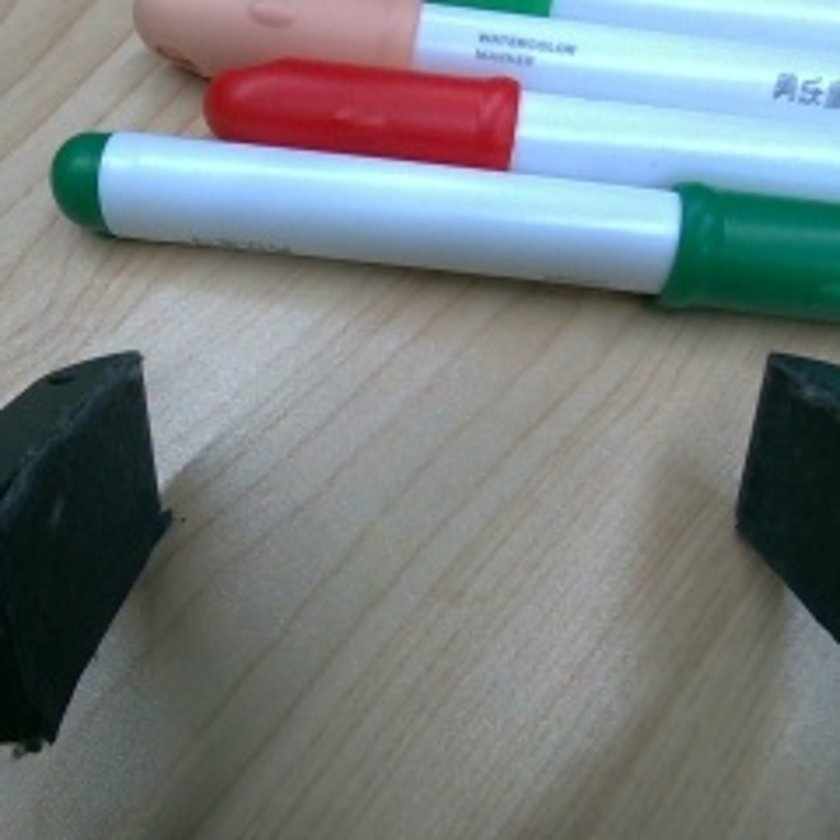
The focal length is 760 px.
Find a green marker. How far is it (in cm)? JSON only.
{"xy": [789, 257], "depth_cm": 10.1}
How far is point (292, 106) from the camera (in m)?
0.112
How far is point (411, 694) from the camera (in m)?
0.091
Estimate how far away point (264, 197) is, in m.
0.106
